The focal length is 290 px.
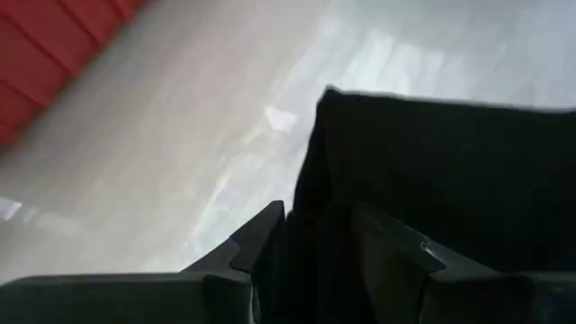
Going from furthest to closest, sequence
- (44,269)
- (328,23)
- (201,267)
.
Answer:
(328,23)
(44,269)
(201,267)

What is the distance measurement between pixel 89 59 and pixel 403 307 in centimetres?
28.5

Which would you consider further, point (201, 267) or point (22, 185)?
point (22, 185)

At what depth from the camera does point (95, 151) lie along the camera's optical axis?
0.691ft

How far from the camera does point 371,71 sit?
214mm

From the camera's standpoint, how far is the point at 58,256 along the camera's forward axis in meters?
0.178

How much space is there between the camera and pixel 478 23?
220 mm

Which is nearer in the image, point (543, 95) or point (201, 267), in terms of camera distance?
point (201, 267)

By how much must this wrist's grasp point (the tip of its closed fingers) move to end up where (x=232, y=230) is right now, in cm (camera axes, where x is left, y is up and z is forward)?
(4.5, -2.0, 6.4)

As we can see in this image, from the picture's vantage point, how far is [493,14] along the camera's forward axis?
222 millimetres

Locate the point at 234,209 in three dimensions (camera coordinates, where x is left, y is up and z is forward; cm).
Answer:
(3.5, -2.7, 18.0)

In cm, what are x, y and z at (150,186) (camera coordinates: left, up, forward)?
(9.3, -1.4, 19.3)

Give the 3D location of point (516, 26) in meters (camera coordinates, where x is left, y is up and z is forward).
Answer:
(-0.168, 0.103, 0.214)

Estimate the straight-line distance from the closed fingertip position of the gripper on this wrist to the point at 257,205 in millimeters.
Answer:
76

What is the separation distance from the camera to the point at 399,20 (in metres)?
0.233

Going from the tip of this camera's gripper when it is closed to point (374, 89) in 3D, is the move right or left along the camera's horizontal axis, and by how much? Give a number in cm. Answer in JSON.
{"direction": "right", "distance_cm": 5.0}

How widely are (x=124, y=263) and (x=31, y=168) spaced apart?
0.111m

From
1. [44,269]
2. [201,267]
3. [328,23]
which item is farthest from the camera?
[328,23]

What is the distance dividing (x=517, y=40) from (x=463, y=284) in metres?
0.237

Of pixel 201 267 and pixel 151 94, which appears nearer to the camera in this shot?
pixel 201 267

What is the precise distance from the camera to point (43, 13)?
0.635 feet

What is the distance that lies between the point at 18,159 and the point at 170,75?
12.6 centimetres

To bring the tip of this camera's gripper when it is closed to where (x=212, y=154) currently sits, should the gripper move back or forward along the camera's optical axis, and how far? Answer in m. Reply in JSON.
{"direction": "forward", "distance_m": 0.090}

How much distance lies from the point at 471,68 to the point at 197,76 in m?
0.204

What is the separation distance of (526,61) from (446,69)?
53mm

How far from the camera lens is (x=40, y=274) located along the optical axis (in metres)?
0.174

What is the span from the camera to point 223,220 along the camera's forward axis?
0.582 ft
